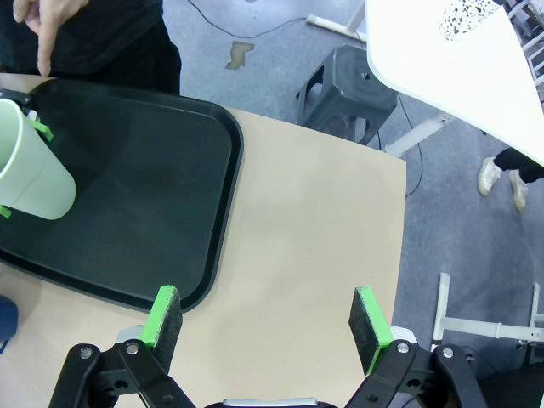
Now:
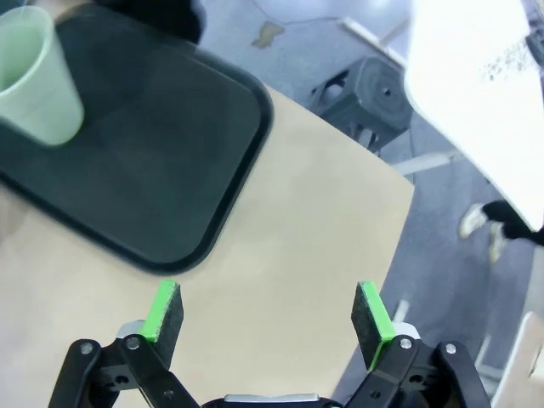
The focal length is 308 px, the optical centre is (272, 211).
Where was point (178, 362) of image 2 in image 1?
[217, 389]
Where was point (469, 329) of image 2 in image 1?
[516, 283]
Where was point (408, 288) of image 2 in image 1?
[445, 259]
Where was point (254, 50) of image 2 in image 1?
[229, 73]
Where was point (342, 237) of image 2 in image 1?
[345, 232]
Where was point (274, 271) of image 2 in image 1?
[286, 282]
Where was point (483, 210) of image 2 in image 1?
[495, 162]
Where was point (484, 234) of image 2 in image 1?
[504, 184]
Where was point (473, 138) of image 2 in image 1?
[455, 96]
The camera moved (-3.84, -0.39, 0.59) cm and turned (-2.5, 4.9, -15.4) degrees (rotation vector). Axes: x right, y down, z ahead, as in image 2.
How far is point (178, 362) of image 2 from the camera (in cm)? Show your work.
Same point in image 1: (217, 389)
Lens distortion: too large to triangulate
Estimated depth ≈ 32.3 cm
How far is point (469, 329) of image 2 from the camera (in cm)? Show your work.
Same point in image 1: (516, 283)
Lens distortion: too large to triangulate
Estimated depth ≈ 156.6 cm
